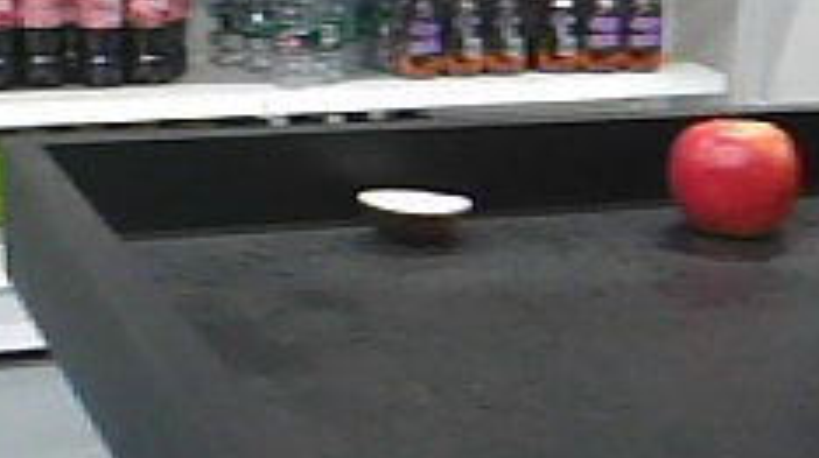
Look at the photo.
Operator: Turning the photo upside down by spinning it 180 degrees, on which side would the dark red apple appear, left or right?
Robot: Left.
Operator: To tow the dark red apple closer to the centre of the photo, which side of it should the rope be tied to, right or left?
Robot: Left.
